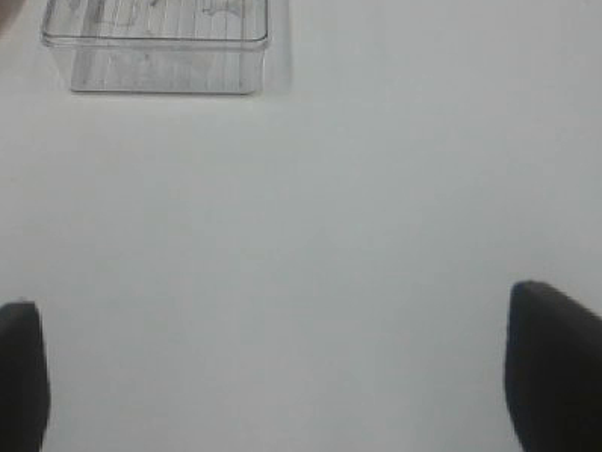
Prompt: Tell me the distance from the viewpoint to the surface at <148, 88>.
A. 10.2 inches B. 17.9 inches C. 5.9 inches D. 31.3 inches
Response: B. 17.9 inches

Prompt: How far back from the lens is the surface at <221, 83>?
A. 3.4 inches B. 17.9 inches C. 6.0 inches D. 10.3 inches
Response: B. 17.9 inches

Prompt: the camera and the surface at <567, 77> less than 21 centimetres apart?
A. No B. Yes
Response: A. No

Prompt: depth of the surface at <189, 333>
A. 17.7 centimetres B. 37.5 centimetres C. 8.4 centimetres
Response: B. 37.5 centimetres

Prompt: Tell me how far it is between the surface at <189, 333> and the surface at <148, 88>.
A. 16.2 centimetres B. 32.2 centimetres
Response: A. 16.2 centimetres

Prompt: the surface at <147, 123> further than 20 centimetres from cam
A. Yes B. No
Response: A. Yes

